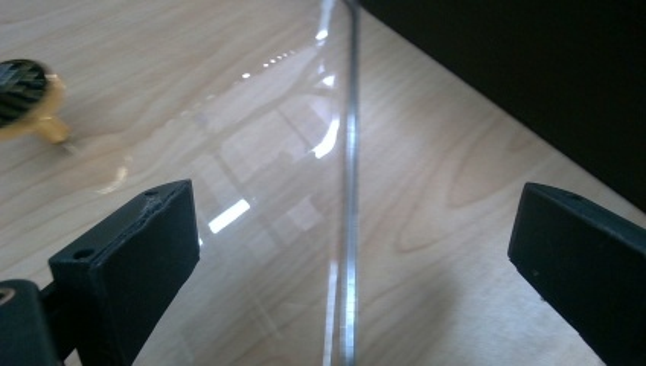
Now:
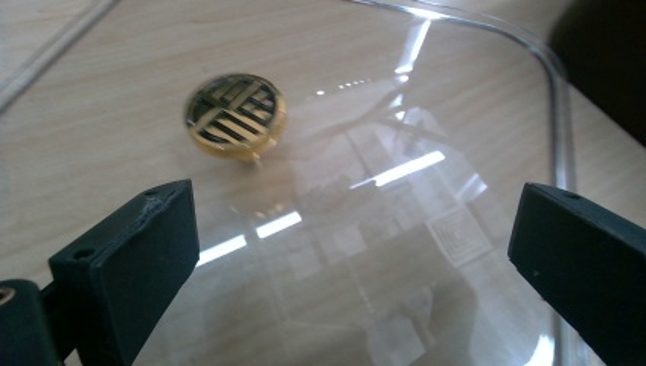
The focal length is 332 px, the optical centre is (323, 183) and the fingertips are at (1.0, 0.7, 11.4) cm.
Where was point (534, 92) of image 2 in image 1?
[337, 23]
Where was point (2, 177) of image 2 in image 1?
out of view
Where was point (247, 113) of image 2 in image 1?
[18, 94]
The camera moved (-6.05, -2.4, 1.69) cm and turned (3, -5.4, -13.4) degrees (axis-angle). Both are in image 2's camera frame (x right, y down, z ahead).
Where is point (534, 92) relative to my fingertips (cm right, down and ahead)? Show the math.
In image 1: (337, 23)
Lens distortion: small
Corrected for the turn = (337, 23) rotated by (-3, 5.4, 13.4) degrees = (402, 53)
Parallax in x = 402 - 534 = -132 px
Pixels from centre = 402 - 323 = 79 px
Depth = (focal length * move right - pixels from centre * move ahead) / parallax = (332 * (-6.05) - 79 * 1.69) / (-132) = (-2008.6 - 133.51) / (-132) = -2142.11 / (-132) = 16.2 cm
Right of the camera = (x - centre x) * depth / focal length = (534 - 323) * 16.2 / 332 = 10.3 cm
Down from the camera = (y - centre y) * depth / focal length = (92 - 183) * 16.2 / 332 = -4.4 cm
From the fingertips = (right, down, depth) - fingertips = (10.3, -4.4, 16.2) - (1.0, 0.7, 11.4) = (9.3, -5.1, 4.8) cm
Between the fingers? no
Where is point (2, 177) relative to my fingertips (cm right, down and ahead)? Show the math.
In image 1: out of view, so can't triangulate
Depth ≈ 13.5 cm
Right of the camera ≈ -13.2 cm
Down from the camera ≈ -0.2 cm
From the fingertips = (right, down, depth) - fingertips = (-13.2, -0.2, 13.5) - (1.0, 0.7, 11.4) = (-14.2, -0.9, 2.1) cm
Between the fingers? no
